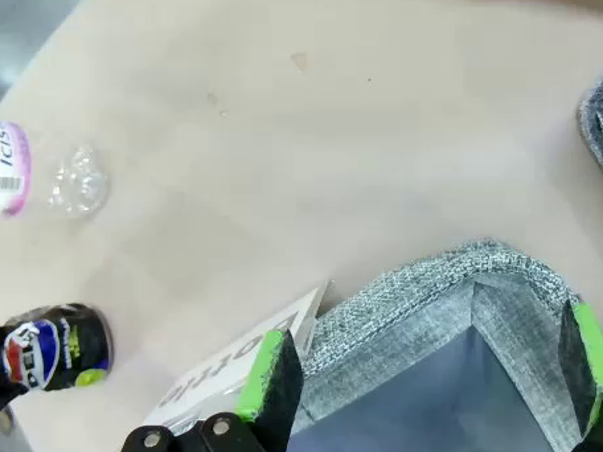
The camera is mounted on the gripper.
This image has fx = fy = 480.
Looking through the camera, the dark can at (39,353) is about 0.256 m away.
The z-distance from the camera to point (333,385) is 0.243 m.
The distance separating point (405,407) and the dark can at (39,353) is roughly 0.215 m.
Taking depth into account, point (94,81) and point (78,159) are 0.061 m apart.
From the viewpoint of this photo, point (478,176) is 0.231 m away.
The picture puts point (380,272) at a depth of 0.247 m.
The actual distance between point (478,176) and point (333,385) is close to 0.132 m.
